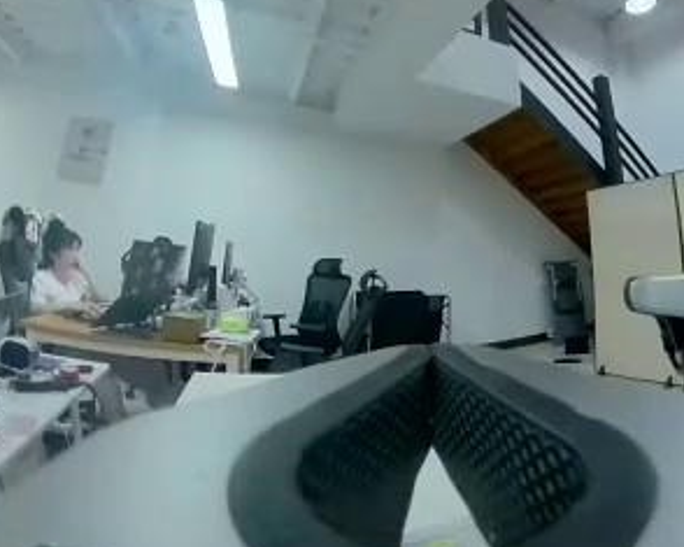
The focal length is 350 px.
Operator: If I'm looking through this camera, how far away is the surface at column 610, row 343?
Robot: 335.9 centimeters
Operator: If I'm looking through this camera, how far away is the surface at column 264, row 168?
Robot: 418.2 centimeters
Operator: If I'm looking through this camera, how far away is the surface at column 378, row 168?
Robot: 456.3 centimeters
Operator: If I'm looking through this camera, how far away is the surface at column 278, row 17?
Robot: 271.7 centimeters
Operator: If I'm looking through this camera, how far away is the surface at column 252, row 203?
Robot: 416.6 centimeters
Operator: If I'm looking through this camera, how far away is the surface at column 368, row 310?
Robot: 265.6 centimeters
